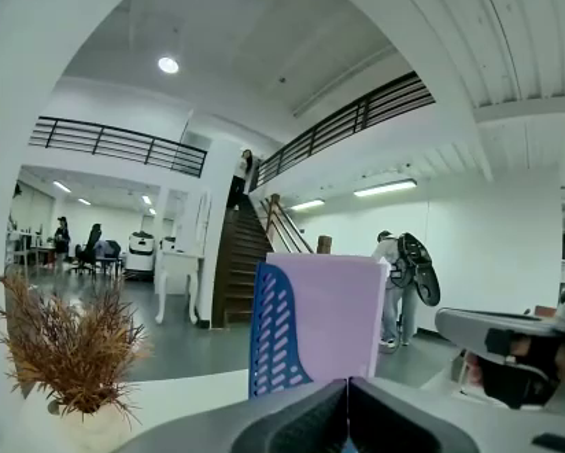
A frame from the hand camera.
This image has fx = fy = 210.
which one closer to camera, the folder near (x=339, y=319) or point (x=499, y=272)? The folder near (x=339, y=319).
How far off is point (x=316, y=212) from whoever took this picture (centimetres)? About 533.9 centimetres from the camera.
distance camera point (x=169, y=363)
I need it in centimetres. The camera is 132.2 centimetres from point (x=169, y=363).
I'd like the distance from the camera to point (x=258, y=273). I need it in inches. Maybe 15.7 inches.
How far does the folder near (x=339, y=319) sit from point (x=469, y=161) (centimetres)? My estimate is 322.5 centimetres.
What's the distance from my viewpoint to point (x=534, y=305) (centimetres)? About 113.3 centimetres from the camera.
